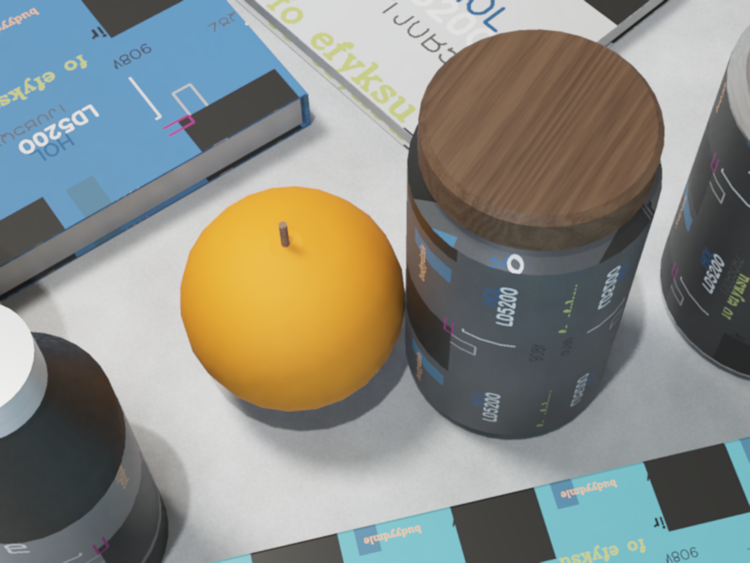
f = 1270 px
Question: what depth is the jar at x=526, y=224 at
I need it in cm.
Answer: About 30.1 centimetres

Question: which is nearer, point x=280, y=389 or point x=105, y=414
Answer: Point x=105, y=414

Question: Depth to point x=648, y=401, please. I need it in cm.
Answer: About 41.3 centimetres

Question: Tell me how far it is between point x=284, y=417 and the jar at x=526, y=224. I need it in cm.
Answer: About 14.0 centimetres

